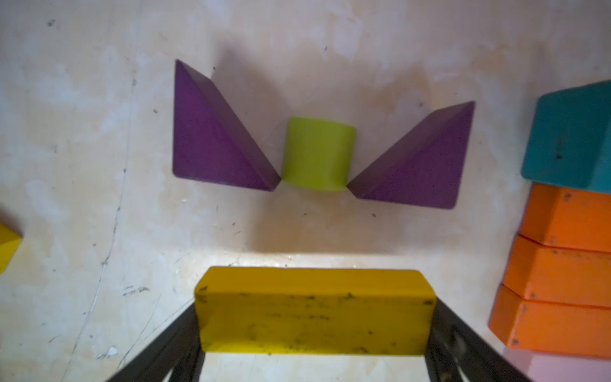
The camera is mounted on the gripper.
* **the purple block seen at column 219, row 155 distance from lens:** 9.0 centimeters
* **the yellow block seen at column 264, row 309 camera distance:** 8.2 centimeters
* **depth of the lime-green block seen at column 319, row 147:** 10.1 centimeters
